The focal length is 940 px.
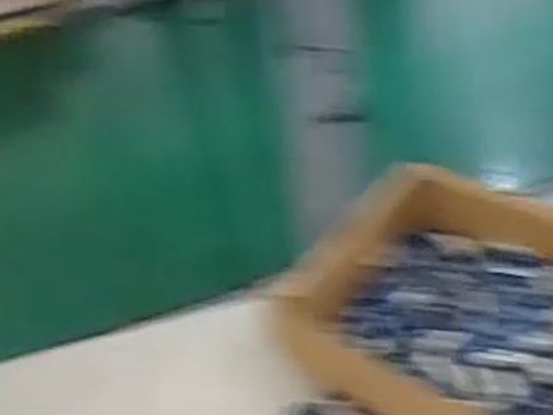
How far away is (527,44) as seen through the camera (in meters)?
0.95

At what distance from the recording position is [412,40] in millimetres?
924

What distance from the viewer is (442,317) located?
50.1 centimetres

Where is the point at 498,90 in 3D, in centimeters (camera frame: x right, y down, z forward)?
(22.8, -11.9, 95.6)

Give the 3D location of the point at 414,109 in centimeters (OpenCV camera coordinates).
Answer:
(13.9, -9.8, 94.2)

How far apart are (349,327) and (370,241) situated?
60 millimetres

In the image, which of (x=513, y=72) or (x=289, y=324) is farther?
(x=513, y=72)

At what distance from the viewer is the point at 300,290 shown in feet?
1.72

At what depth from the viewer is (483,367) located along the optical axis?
1.528 feet

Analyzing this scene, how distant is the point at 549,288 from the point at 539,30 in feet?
1.68

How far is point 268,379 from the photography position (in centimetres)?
50.9

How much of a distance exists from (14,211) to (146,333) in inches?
26.77

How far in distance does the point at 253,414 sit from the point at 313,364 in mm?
42

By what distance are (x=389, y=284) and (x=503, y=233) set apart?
0.07 m

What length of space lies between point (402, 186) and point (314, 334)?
104 mm

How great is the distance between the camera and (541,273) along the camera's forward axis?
51.3 cm

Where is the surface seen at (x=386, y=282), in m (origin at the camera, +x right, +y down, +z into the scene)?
(0.061, 0.041, 0.515)

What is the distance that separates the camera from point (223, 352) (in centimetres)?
52.4

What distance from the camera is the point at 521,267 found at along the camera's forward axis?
0.52 metres
